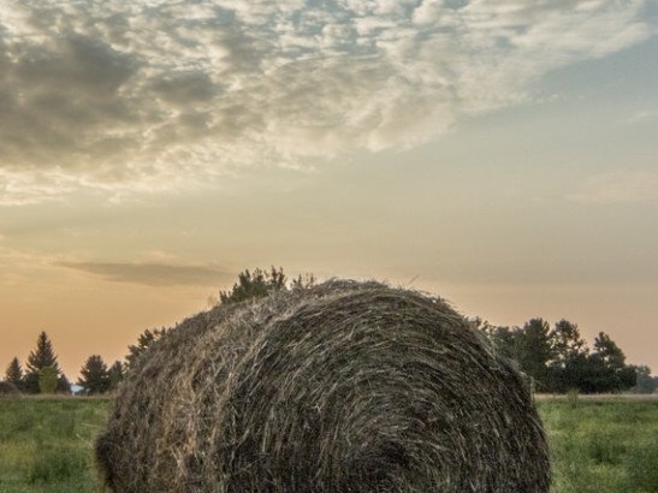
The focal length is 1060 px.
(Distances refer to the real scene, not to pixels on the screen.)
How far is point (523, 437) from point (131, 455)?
3.03 meters

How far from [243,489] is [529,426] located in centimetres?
239

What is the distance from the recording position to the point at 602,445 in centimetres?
1789

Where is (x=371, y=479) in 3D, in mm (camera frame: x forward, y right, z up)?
(7611, 252, -1595)

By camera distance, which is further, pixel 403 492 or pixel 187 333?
pixel 187 333

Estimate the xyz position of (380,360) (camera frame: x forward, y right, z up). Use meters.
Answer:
(7.80, 0.33, -0.80)

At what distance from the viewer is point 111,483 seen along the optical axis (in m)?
8.95

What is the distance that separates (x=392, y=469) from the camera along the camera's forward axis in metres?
7.71

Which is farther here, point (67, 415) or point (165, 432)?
point (67, 415)

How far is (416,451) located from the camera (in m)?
7.76

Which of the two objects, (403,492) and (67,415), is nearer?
(403,492)

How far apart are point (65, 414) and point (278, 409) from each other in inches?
1057

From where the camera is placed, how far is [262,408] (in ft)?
23.8

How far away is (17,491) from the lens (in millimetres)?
12551

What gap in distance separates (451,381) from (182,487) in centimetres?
214

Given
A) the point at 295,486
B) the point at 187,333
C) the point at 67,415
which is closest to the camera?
the point at 295,486

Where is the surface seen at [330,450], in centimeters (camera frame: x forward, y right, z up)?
(743, -3, -137)

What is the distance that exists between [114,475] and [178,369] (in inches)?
47.6

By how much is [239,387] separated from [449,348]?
1.76 m

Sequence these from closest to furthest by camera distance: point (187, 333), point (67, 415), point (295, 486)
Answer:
point (295, 486) < point (187, 333) < point (67, 415)

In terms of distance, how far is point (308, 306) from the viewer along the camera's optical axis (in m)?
7.66

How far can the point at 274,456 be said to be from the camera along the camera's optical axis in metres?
7.21

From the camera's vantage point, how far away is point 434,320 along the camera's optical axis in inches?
322
